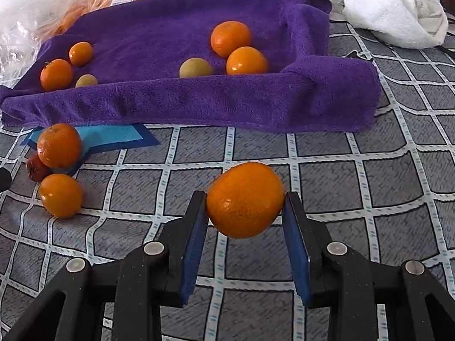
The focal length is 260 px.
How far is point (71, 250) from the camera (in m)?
0.135
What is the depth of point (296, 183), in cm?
15.6
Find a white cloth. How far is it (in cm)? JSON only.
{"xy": [386, 0], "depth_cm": 21.7}
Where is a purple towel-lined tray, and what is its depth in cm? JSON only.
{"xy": [141, 41], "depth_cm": 30.1}
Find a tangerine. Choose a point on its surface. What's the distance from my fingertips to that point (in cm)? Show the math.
Where the fingertips would meet: at (247, 204), depth ≈ 12.9 cm
Tangerine: at (245, 199), depth ≈ 10.4 cm
Ahead = object depth − fingertip depth = 10.4 − 12.9 = -2.5 cm
Right of the fingertips ≈ -0.1 cm
Down from the fingertips ≈ -0.9 cm
Straight-line distance = √(ahead² + right² + down²) = √((-2.5)² + (-0.1)² + (-0.9)²) = 2.7 cm
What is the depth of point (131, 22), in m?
0.334
